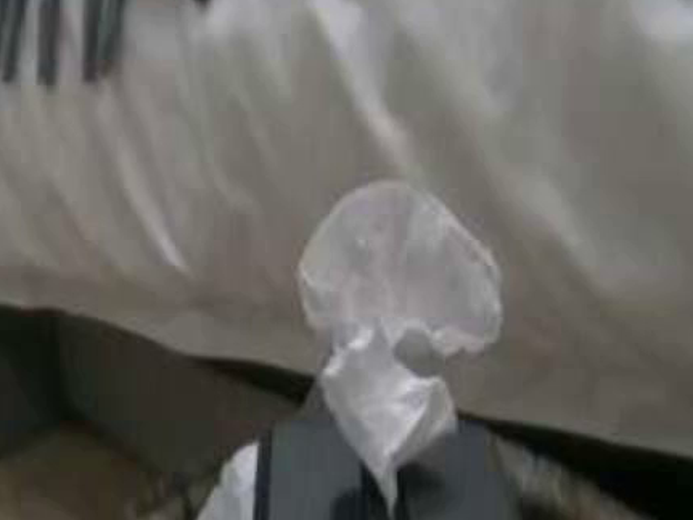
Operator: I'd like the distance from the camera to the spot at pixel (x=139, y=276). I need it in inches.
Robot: 18.9 in.
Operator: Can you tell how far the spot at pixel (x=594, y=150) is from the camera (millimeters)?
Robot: 279 mm.
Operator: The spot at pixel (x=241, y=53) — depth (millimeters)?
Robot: 370 mm.
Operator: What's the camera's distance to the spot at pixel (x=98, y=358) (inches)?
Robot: 33.2 in.
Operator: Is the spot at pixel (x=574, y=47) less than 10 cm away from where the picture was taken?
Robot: Nope.
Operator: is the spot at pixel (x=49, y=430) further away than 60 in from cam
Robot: Nope.
